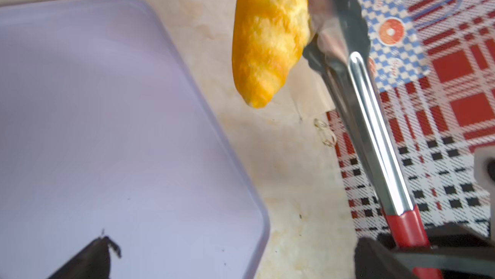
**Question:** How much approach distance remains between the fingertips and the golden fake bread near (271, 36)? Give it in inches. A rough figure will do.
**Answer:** 4in

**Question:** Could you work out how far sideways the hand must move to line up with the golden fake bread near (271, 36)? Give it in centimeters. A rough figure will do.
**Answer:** 3cm right

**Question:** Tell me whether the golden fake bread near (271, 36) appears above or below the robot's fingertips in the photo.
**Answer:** above

